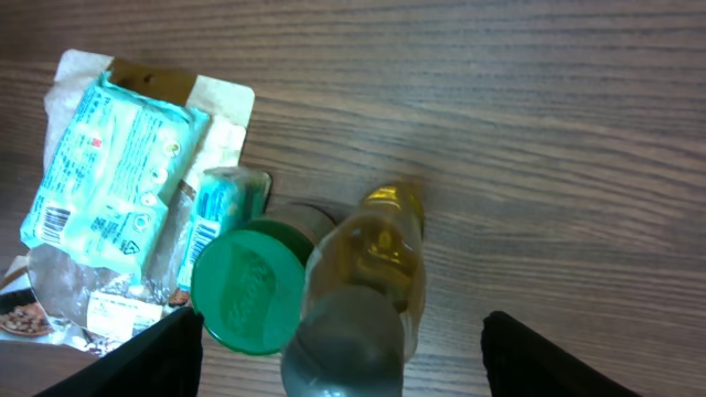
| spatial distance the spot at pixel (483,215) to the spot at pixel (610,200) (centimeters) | 7.5 |
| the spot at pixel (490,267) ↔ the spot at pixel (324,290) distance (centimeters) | 16.5 |
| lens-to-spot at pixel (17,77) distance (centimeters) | 28.1 |
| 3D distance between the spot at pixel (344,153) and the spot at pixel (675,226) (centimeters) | 20.7 |
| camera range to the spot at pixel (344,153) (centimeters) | 24.2 |
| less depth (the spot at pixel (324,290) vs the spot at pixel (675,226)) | spot at pixel (324,290) |
